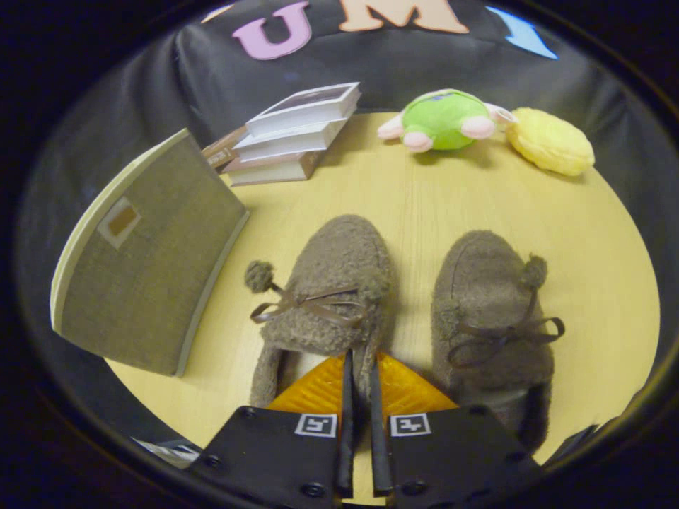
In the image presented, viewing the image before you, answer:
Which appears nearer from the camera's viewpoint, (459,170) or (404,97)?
(459,170)

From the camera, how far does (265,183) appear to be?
359mm

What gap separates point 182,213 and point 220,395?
0.23 meters

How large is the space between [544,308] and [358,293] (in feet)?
0.64

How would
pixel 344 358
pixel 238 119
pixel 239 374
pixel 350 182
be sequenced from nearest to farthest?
pixel 344 358, pixel 239 374, pixel 350 182, pixel 238 119

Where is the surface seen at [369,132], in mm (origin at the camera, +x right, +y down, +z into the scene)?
(53, -282, 404)

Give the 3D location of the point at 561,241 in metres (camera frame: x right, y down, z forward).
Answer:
(0.271, -0.023, 0.188)

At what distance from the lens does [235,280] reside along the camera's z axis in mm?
264

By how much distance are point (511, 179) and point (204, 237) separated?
42.8 cm

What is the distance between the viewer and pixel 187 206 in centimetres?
21.6

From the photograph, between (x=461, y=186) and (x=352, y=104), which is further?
(x=352, y=104)

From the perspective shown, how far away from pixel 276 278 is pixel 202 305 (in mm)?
110

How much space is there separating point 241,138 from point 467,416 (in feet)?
1.61

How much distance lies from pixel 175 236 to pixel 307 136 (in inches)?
9.00

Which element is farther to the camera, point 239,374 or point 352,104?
point 352,104

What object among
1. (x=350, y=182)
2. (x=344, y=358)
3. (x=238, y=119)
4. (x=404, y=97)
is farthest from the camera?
(x=238, y=119)

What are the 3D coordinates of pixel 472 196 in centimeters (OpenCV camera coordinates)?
(16.8, -8.9, 25.5)

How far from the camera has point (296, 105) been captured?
1.016 feet

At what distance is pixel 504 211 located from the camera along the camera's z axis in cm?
23.1

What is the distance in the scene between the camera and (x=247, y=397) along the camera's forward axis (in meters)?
0.17

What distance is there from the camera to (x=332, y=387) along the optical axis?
96 mm

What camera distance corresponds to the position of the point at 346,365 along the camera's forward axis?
0.373 feet

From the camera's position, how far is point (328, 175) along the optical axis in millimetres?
336
